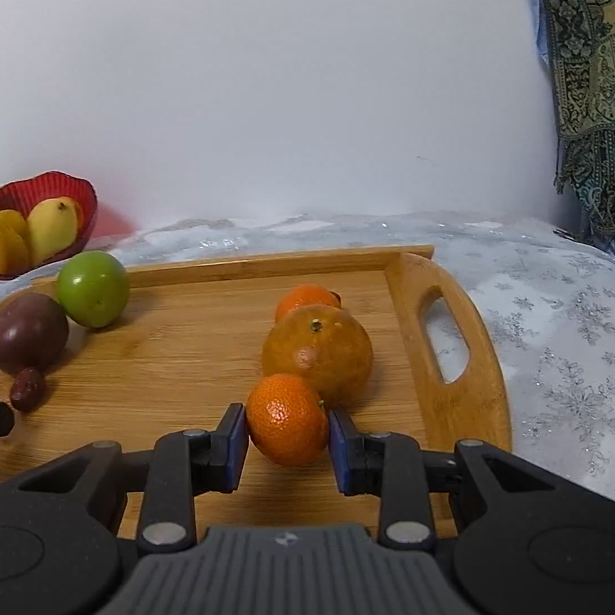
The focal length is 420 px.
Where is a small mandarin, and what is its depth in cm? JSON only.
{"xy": [288, 419], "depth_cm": 12.9}
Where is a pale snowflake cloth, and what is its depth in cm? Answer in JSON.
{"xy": [601, 359], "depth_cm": 21.7}
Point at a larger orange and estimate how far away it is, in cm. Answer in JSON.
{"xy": [318, 352], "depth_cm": 18.1}
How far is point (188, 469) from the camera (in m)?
0.079
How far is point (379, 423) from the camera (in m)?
0.193
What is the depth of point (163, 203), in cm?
63.3
